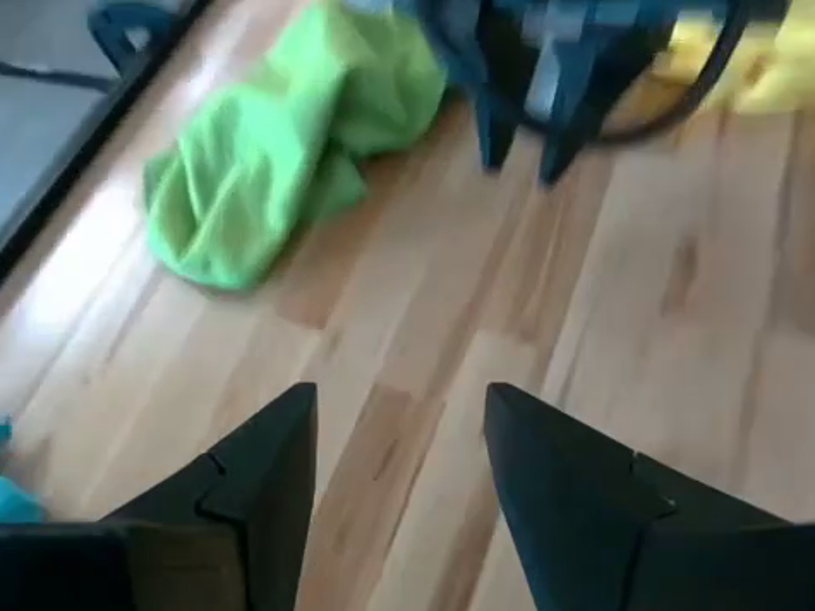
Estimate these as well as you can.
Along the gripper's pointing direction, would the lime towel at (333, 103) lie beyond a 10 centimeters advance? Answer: yes
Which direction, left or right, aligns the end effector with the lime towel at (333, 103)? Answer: For alignment with the lime towel at (333, 103), the direction of travel is left.
